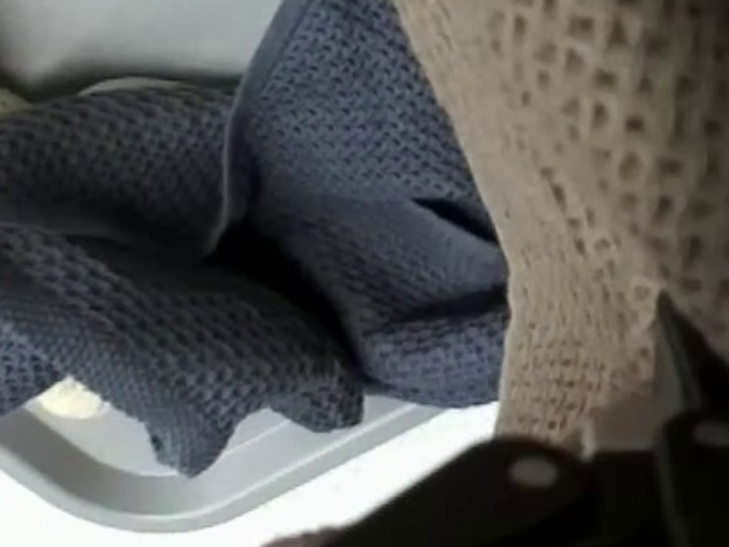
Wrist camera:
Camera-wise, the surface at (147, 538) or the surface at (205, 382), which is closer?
The surface at (205, 382) is nearer the lens.
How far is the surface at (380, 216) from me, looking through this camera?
42.7 cm from the camera.
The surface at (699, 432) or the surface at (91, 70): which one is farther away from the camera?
The surface at (91, 70) is the farther one.
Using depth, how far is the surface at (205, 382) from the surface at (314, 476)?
Roughly 14.8 cm in a straight line.
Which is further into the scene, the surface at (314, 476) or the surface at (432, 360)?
I think the surface at (314, 476).
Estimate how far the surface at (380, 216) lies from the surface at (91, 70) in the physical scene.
Roughly 10.4 cm.
